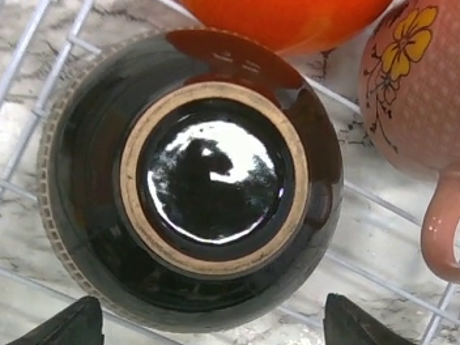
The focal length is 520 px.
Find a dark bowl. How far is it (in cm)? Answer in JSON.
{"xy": [191, 166], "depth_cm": 13.9}
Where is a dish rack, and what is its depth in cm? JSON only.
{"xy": [370, 180], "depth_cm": 24.6}
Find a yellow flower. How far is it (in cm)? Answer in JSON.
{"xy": [410, 35], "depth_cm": 17.2}
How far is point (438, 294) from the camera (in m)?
0.260
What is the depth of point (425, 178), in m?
0.209
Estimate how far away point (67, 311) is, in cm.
13.2
